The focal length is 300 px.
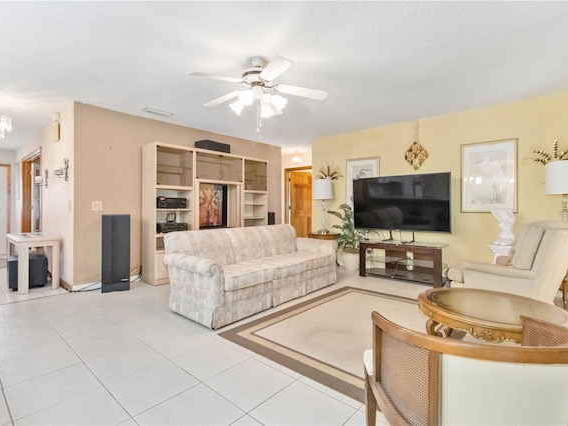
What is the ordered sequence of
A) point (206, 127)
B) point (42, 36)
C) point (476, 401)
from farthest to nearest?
point (206, 127)
point (42, 36)
point (476, 401)

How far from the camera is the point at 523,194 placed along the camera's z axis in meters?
4.05

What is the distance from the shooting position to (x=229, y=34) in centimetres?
237

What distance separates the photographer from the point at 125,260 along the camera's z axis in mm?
3978

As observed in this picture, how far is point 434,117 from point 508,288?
117 inches

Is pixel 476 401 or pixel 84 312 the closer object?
pixel 476 401

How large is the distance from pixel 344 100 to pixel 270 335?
9.94 ft

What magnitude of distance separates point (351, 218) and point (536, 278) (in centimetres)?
311

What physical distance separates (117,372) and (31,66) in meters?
3.01

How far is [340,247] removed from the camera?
5643 millimetres

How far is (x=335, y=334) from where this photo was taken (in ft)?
8.66

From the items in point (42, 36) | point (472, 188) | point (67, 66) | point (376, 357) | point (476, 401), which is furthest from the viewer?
point (472, 188)

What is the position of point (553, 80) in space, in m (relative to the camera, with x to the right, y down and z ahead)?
(2.97, -1.46, 3.39)

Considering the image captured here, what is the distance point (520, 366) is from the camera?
820 mm

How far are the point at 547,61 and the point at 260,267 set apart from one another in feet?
11.4

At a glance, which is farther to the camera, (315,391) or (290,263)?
(290,263)

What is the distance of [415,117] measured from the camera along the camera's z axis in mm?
4751

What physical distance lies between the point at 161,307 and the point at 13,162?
6.64m

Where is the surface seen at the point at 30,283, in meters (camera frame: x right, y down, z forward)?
(-3.49, 0.97, 3.96)

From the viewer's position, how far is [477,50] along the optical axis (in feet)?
8.88

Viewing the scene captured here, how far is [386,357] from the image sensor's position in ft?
3.90

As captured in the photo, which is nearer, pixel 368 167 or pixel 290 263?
pixel 290 263

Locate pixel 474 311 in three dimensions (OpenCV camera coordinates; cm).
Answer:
(118, 61, 190)
